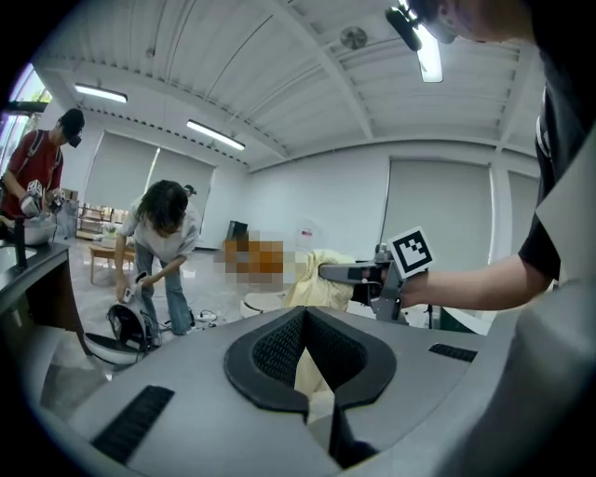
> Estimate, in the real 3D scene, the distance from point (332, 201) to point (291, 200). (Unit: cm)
93
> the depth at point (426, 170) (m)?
1.53
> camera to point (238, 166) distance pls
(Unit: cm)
389
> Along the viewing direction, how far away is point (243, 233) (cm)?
367
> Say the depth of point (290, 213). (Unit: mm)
2829
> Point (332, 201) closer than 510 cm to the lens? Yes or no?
Yes
